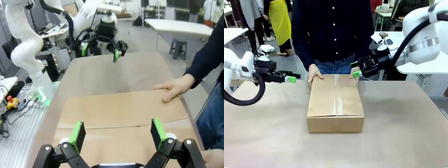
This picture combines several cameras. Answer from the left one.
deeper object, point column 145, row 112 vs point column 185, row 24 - Point column 185, row 24
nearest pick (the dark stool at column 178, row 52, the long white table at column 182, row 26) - The long white table
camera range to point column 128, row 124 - 30 cm
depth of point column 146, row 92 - 38 cm
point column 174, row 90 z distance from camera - 34 cm
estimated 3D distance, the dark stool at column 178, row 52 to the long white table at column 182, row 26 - 92 cm
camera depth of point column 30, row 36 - 55 cm
